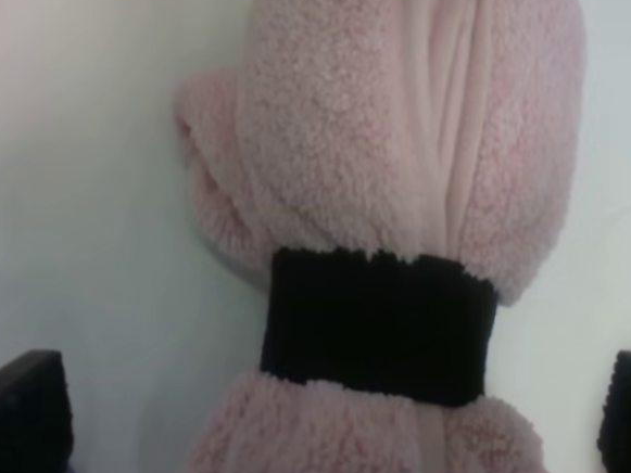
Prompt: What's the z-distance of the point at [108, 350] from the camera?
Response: 192 mm

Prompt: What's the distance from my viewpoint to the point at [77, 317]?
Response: 194 mm

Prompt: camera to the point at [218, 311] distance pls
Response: 200 mm

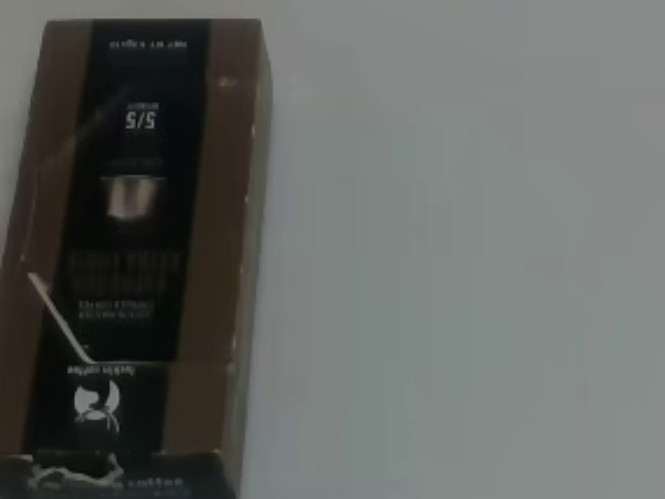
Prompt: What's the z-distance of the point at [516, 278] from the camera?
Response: 426 mm

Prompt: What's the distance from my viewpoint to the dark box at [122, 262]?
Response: 395 mm

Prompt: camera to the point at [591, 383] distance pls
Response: 403 mm

